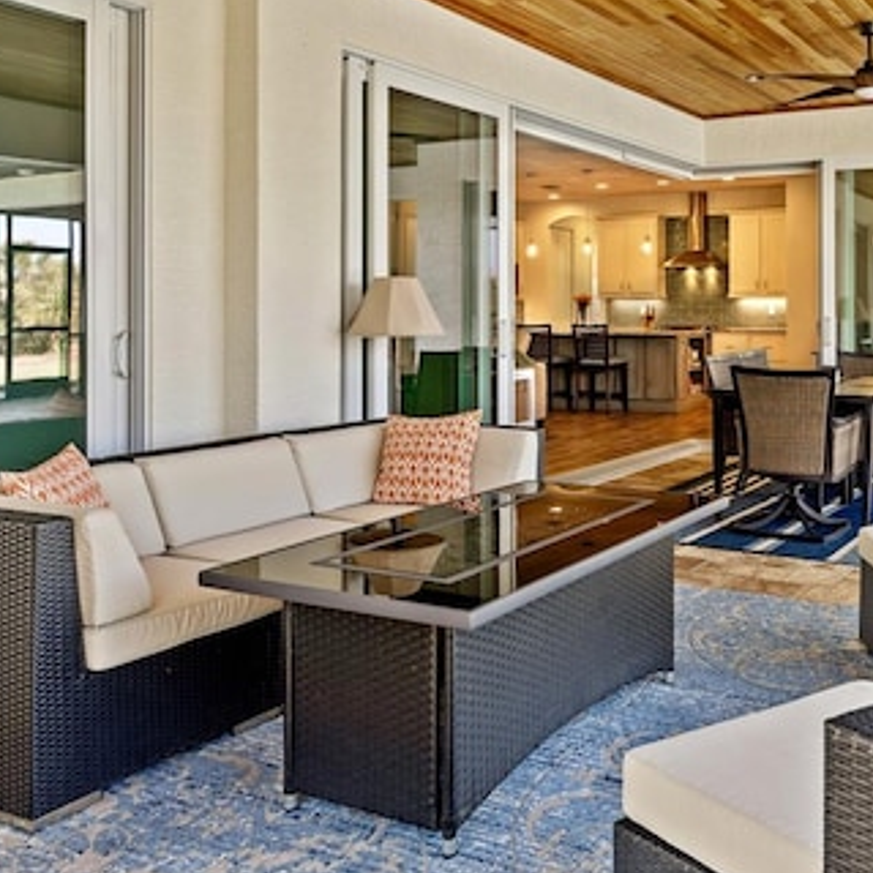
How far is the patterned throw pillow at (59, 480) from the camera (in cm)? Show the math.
Edges: (0, 484), (101, 484)
True size ≈ 29.0 cm
Size in pixels = 101 - 0 = 101 px
Focal length ≈ 1060 px
Distance from the camera = focal length × true size / size in pixels = 1060 × 29.0 / 101 = 304.4 cm
